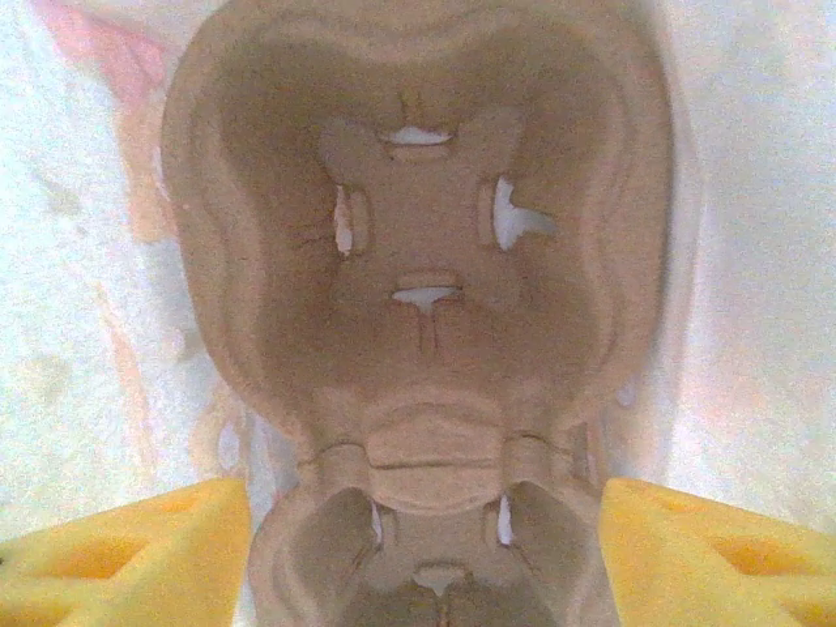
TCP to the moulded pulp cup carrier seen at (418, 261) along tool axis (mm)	80
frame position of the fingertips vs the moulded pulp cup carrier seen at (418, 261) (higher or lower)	lower
